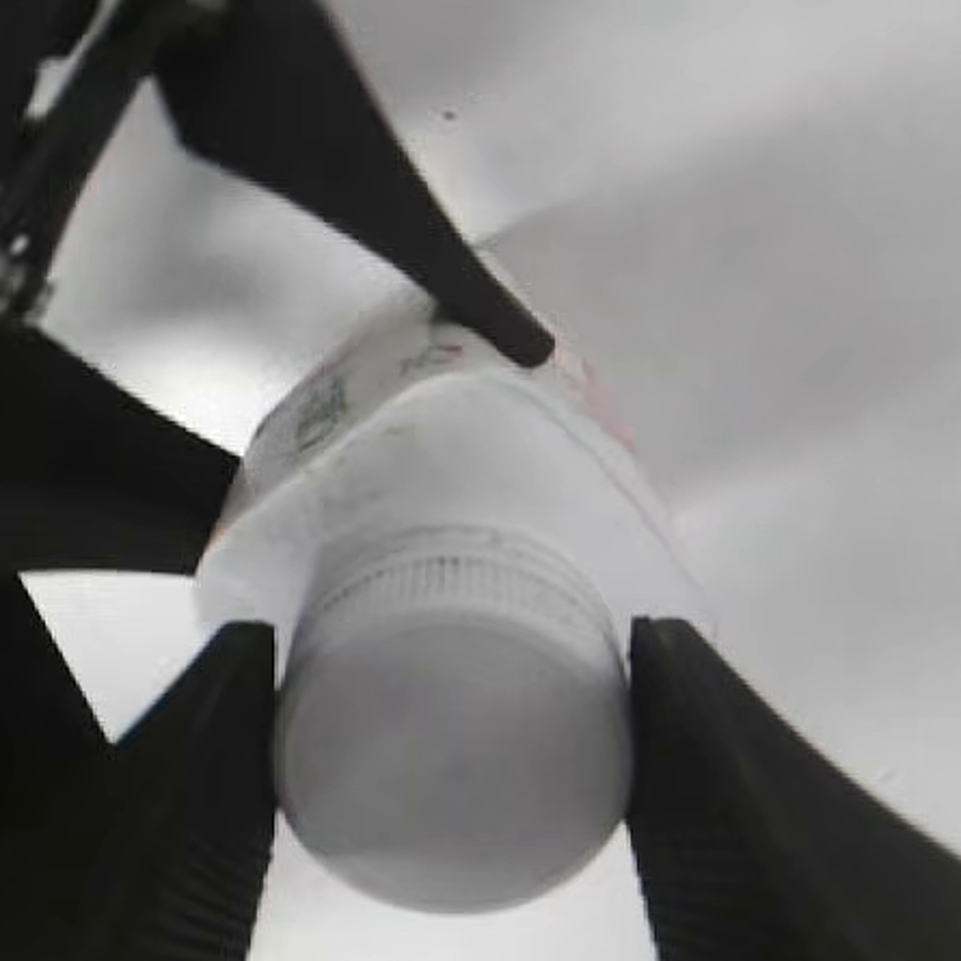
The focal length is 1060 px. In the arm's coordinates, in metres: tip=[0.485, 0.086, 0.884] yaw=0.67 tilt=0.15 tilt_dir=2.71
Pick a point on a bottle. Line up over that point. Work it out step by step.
Bottle: at (445, 528)
Spot straight below the gripper: (456, 701)
Gap right in the image: about -0.001 m
Gap up in the image: about 0.019 m
Image right, in the arm's axes = (cos(yaw), sin(yaw)) = (cos(0.67), sin(0.67)) = (0.784, 0.621)
Image up, in the arm's axes = (-sin(yaw), cos(yaw)) = (-0.621, 0.784)
Move = gap right * image right + gap up * image up = -0.001 * (0.784, 0.621) + 0.019 * (-0.621, 0.784) = (-0.013, 0.014) m
Goal = tip + move = (0.485, 0.086) + (-0.013, 0.014) = (0.472, 0.100) m
Distance to move = sqrt((-0.013)^2 + 0.014^2) = 0.019 m
Lined up already (within 0.02 m)? 0.019 < 0.02, so yes
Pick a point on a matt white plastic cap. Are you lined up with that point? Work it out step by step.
Matt white plastic cap: at (454, 733)
Spot straight below the gripper: (456, 701)
Gap right in the image: about 0.000 m
Gap up in the image: about 0.005 m, ignoring height (the point only appears below the landing spot because of the viewpoint)
Image right, in the arm's axes = (cos(yaw), sin(yaw)) = (cos(0.67), sin(0.67)) = (0.784, 0.621)
Image up, in the arm's axes = (-sin(yaw), cos(yaw)) = (-0.621, 0.784)
Move = gap right * image right + gap up * image up = 0.000 * (0.784, 0.621) + 0.005 * (-0.621, 0.784) = (-0.003, 0.004) m
Goal = tip + move = (0.485, 0.086) + (-0.003, 0.004) = (0.482, 0.090) m
Distance to move = sqrt((-0.003)^2 + 0.004^2) = 0.005 m
Lined up (within 0.02 m)? 0.005 < 0.02, so yes
